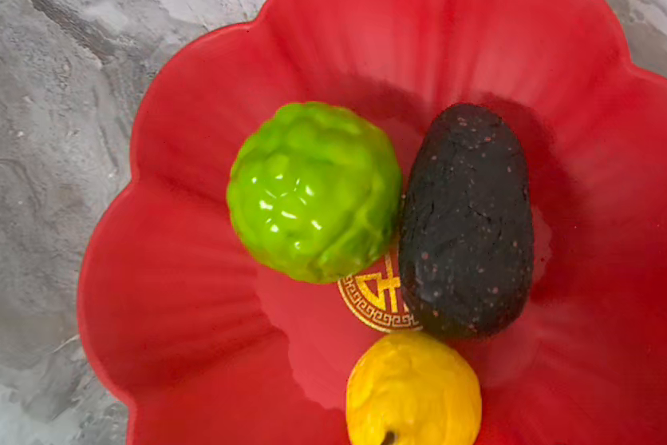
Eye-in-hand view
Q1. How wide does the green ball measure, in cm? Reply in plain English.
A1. I'd estimate 6.7 centimeters.

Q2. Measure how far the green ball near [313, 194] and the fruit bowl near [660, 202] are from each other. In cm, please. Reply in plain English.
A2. Looks like 13.3 centimeters.

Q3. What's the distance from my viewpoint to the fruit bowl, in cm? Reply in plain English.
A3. Approximately 20.5 centimeters.

